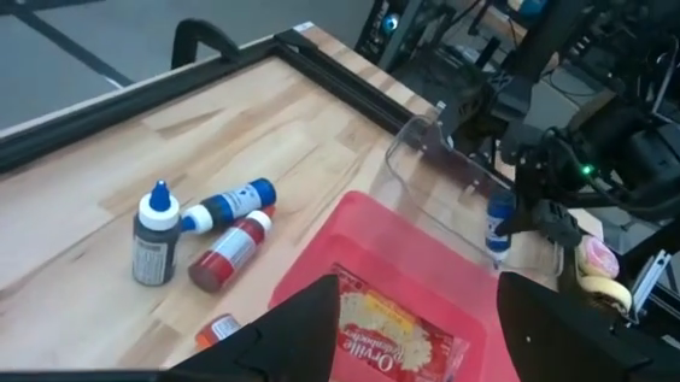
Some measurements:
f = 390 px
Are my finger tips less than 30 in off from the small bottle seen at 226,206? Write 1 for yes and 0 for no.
1

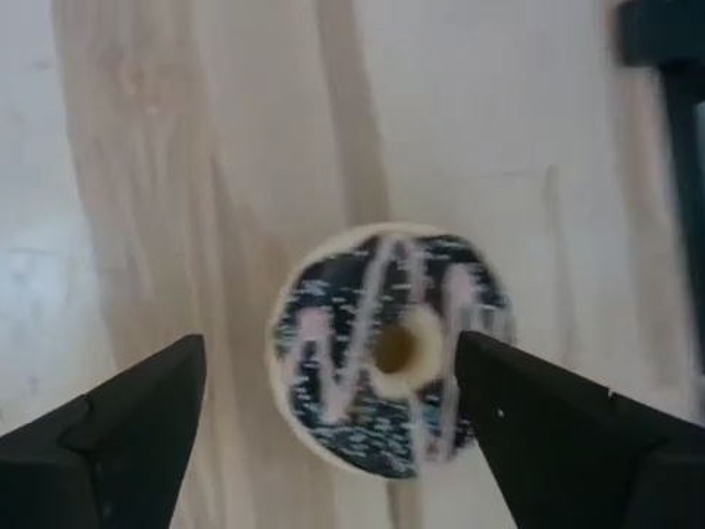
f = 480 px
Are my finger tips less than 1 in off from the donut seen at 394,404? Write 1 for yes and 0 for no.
0

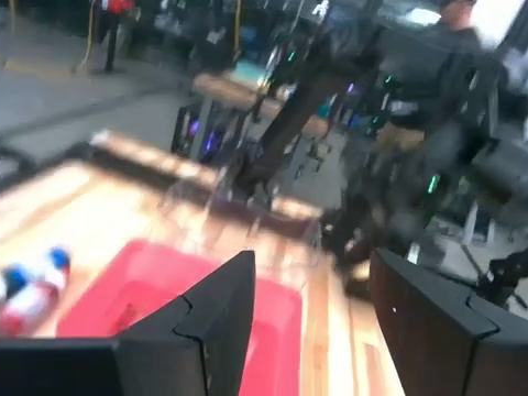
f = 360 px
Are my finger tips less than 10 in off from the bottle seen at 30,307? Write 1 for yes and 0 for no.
0

